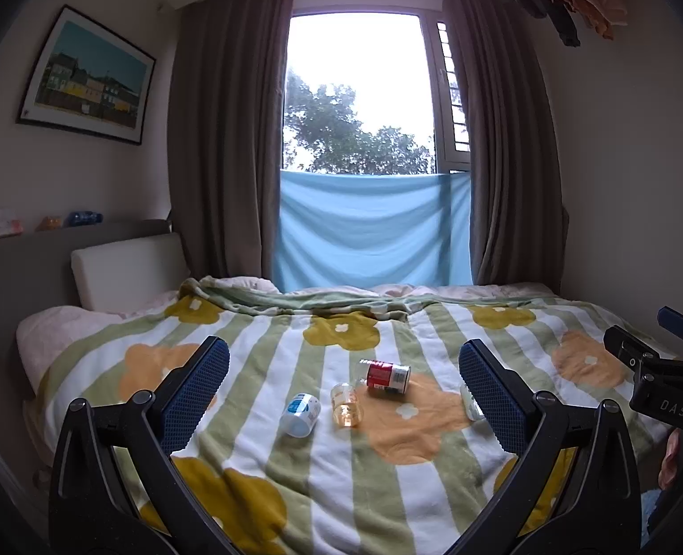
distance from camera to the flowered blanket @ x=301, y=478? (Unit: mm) about 328mm
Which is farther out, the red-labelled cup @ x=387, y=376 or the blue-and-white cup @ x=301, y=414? the red-labelled cup
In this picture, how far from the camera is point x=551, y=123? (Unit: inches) about 43.3in
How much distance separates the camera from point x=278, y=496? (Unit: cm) about 28.5cm
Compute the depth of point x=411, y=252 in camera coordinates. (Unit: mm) about 1337mm
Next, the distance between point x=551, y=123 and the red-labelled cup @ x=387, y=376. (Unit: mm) about 1718mm
